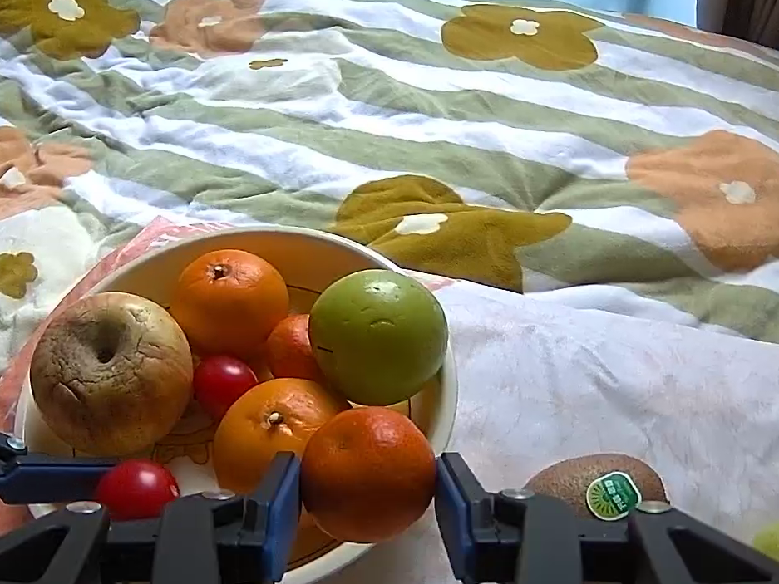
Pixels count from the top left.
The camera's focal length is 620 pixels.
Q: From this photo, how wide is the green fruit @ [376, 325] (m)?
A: ~0.053 meters
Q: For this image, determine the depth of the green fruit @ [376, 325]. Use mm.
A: ~230 millimeters
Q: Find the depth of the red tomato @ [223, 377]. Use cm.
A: ~26.2 centimeters
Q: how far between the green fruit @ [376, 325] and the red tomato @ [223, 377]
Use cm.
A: ~7.6 centimeters
